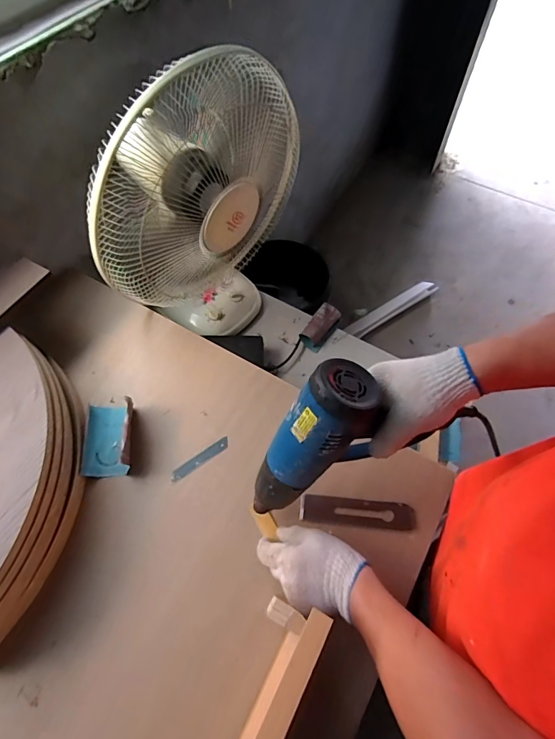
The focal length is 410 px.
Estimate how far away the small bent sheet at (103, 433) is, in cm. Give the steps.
Opposite edges: (110, 403), (106, 478)
Actual span ≈ 11.3 cm
Span in the image = √((110 − 106)² + (478 − 403)²) = 75 px
Depth = focal length × actual span ÷ span in the image = 410 × 11.3 ÷ 75 = 61.8 cm
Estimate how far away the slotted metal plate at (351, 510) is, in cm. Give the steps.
Opposite edges: (300, 508), (416, 519)
Actual span ≈ 16.8 cm
Span in the image = √((416 − 300)² + (519 − 508)²) = 117 px
Depth = focal length × actual span ÷ span in the image = 410 × 16.8 ÷ 117 = 58.9 cm
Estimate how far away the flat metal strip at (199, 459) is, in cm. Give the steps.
Opposite edges: (171, 479), (228, 441)
Actual span ≈ 10.5 cm
Span in the image = √((228 − 171)² + (479 − 441)²) = 69 px
Depth = focal length × actual span ÷ span in the image = 410 × 10.5 ÷ 69 = 62.4 cm
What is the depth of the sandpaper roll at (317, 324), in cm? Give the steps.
Opposite edges: (335, 307), (306, 347)
Actual span ≈ 11.5 cm
Span in the image = √((335 − 306)² + (347 − 307)²) = 49 px
Depth = focal length × actual span ÷ span in the image = 410 × 11.5 ÷ 49 = 96.2 cm
